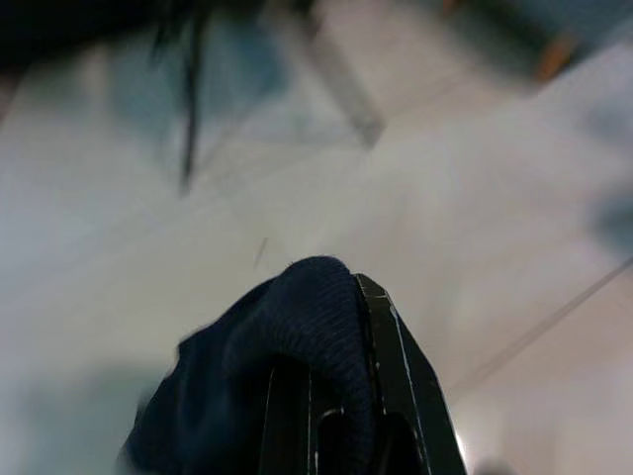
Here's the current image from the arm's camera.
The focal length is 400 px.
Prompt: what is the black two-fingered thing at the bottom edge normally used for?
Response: it's a gripper, used for grabbing and holding things.

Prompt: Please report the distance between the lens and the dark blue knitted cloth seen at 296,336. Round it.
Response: About 7 cm

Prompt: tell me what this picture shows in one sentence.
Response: a black gripper holds a bunched-up dark blue knitted cloth above a pale tiled floor, with blurry dark shapes in the background.

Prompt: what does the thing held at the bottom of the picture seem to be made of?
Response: soft knitted fabric

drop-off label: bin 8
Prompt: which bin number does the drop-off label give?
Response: bin 8

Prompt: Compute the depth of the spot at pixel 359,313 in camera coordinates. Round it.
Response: About 8 cm

